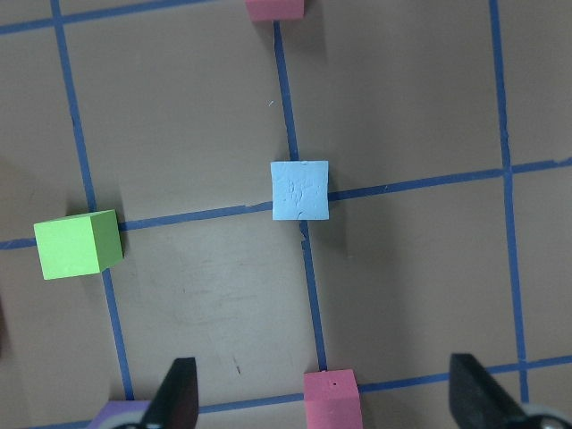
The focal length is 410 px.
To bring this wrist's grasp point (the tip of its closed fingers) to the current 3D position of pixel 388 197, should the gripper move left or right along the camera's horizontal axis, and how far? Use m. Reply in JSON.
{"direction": "right", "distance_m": 0.102}

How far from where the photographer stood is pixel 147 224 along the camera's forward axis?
48.1 cm

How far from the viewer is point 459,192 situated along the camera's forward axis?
0.475 m

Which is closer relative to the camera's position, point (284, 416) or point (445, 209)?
point (445, 209)

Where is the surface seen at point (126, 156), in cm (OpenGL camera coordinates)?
(-18.4, 6.8, -47.2)

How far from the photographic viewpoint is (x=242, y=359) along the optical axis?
0.501 metres

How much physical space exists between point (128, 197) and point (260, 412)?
11.95 inches

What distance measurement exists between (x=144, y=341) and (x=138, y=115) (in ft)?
0.874

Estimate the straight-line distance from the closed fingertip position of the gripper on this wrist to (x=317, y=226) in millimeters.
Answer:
325

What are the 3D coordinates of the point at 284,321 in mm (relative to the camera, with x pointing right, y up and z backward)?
(-4, -125, -494)

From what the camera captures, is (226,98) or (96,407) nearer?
(226,98)

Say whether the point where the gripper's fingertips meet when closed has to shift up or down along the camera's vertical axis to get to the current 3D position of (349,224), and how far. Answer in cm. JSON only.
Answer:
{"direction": "up", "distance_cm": 4.8}

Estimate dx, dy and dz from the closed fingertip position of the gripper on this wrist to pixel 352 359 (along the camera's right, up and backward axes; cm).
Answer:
(6.5, -11.5, -33.9)

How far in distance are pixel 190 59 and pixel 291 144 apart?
145 mm

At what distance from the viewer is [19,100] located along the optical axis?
0.465m

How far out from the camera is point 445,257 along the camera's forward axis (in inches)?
19.05

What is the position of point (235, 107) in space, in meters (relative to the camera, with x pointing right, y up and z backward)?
(-0.059, 0.122, -0.465)

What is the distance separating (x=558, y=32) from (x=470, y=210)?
0.215 m

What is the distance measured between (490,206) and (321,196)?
208mm

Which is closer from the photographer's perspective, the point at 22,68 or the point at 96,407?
the point at 22,68

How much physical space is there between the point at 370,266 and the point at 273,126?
0.646ft

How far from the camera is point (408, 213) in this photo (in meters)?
0.478

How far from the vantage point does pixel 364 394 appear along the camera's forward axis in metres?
0.505

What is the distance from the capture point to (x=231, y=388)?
19.88 inches

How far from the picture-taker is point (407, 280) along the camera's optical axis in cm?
48.7
